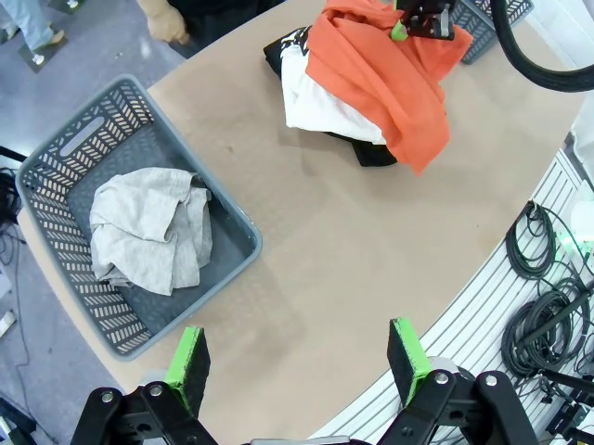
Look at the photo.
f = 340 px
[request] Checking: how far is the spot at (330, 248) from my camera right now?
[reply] 48.4 centimetres.
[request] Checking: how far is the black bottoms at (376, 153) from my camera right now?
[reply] 49.4 centimetres.
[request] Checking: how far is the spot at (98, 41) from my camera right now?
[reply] 147.4 centimetres.
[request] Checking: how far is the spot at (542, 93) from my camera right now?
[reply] 57.5 centimetres.
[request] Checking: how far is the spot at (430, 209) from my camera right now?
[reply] 50.5 centimetres.
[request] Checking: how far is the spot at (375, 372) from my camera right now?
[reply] 45.9 centimetres.
